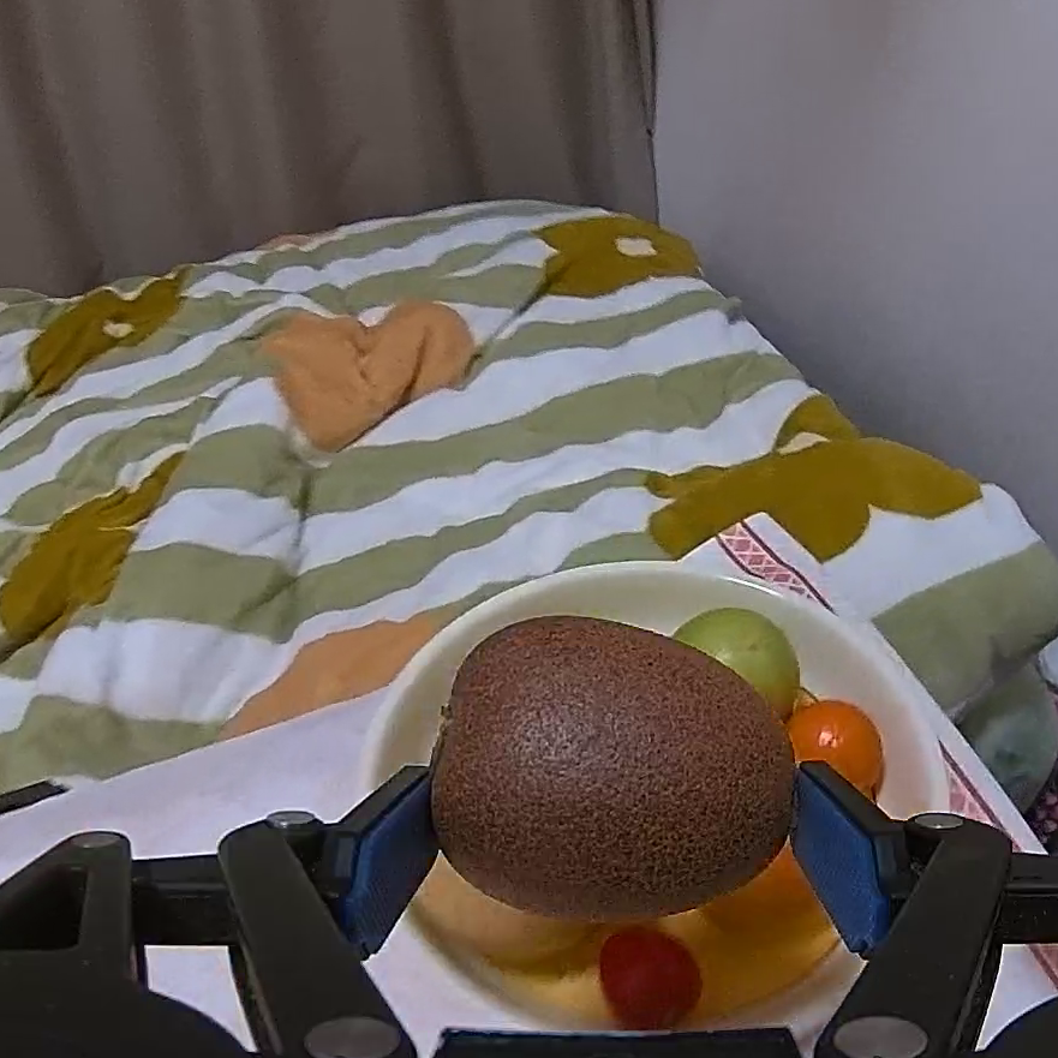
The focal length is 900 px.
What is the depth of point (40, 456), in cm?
77.2
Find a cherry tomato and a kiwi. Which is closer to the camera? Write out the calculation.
Cherry tomato: at (650, 975), depth ~ 24.3 cm
Kiwi: at (609, 775), depth ~ 12.9 cm
Comparison: 12.9 < 24.3
Answer: kiwi
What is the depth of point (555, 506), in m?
0.668
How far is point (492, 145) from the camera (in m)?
1.310
